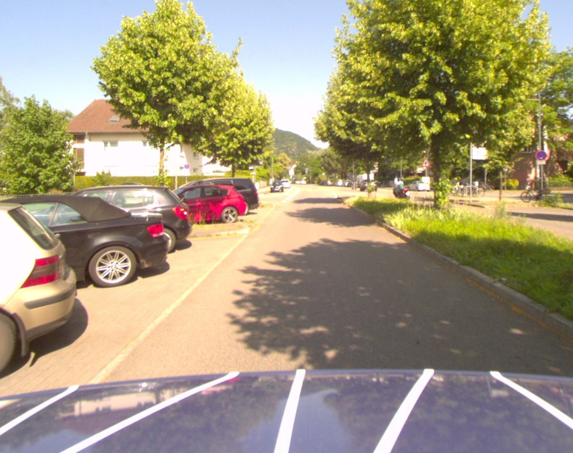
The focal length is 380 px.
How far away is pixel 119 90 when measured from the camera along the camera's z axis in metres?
9.27

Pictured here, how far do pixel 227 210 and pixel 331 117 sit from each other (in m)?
10.1

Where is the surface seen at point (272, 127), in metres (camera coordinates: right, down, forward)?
(-0.78, -5.84, 21.76)

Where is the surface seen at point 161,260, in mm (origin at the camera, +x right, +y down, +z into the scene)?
(-1984, 520, 6253)

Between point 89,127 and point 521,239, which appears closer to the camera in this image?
point 521,239

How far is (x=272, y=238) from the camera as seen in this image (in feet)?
36.4

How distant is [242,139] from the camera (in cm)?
2092

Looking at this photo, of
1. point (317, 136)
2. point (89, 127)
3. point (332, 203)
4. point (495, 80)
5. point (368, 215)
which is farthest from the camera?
point (89, 127)

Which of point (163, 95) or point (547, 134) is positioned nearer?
point (163, 95)

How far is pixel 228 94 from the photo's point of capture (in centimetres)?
1099

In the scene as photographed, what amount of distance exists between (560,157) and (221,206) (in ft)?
170

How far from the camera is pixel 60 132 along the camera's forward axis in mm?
23053

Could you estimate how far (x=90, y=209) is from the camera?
234 inches

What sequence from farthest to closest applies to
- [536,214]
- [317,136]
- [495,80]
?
[317,136] → [536,214] → [495,80]

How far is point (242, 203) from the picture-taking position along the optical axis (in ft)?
46.3

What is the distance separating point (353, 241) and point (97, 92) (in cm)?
795

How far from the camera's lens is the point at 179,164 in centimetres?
4336

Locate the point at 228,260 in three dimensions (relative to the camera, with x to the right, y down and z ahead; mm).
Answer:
(-1229, 682, 8262)

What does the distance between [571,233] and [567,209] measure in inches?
441

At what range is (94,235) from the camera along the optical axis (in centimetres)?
568

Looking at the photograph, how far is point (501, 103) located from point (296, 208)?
12603mm

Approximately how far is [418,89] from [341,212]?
898 centimetres

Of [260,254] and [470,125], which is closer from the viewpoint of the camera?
[260,254]
